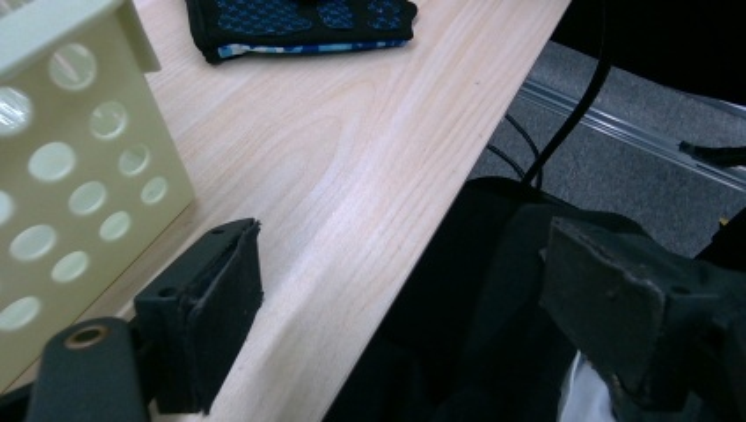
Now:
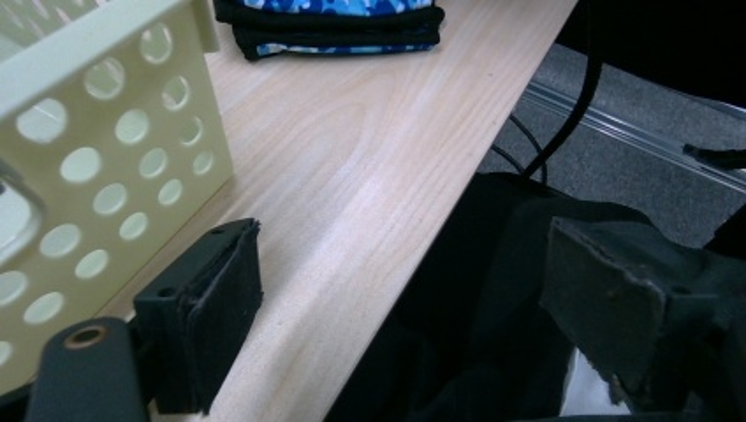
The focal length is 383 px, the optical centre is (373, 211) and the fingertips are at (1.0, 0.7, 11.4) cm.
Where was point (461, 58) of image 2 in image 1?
[447, 65]
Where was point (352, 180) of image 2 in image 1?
[325, 202]
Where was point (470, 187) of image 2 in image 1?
[454, 207]
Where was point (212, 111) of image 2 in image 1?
[160, 135]
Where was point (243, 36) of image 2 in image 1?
[202, 38]
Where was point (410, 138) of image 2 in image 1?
[390, 154]
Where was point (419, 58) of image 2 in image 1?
[401, 65]
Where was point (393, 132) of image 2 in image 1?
[369, 148]
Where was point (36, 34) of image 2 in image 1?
out of view
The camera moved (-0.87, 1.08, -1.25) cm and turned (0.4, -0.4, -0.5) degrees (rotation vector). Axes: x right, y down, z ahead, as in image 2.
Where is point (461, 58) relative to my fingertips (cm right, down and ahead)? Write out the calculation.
Match in image 1: (447, 65)
Lens distortion: small
With the camera's turn undone = (447, 65) rotated by (-0.4, 0.4, 0.5) degrees = (451, 69)
Shift in y = 69 - 58 = 11 px
Pixels from centre = 69 - 211 = -142 px
Depth = (focal length * move down - pixels from centre * move ahead) / shift = (383 * 1.08 - (-142) * (-1.25)) / 11 = (413.64 - 177.5) / 11 = 236.14 / 11 = 21.5 cm
Right of the camera = (x - centre x) * depth / focal length = (461 - 373) * 21.5 / 383 = 4.9 cm
Down from the camera = (y - centre y) * depth / focal length = (58 - 211) * 21.5 / 383 = -8.6 cm
Offset = (right, down, depth) - fingertips = (4.9, -8.6, 21.5) - (1.0, 0.7, 11.4) = (3.9, -9.3, 10.1) cm
Between the fingers? no
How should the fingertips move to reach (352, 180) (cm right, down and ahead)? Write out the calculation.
Match in image 1: (325, 202)
Lens distortion: small
With the camera's turn undone = (325, 202) rotated by (-0.4, 0.4, 0.5) degrees = (328, 204)
Shift in x = 328 - 352 = -24 px
Pixels from centre = 328 - 373 = -45 px
Depth = (focal length * move right - pixels from centre * move ahead) / shift = (383 * (-0.87) - (-45) * (-1.25)) / (-24) = (-333.21 - 56.25) / (-24) = -389.46 / (-24) = 16.2 cm
Right of the camera = (x - centre x) * depth / focal length = (352 - 373) * 16.2 / 383 = -0.9 cm
Down from the camera = (y - centre y) * depth / focal length = (180 - 211) * 16.2 / 383 = -1.3 cm
Offset = (right, down, depth) - fingertips = (-0.9, -1.3, 16.2) - (1.0, 0.7, 11.4) = (-1.9, -2.0, 4.8) cm
Between the fingers? no
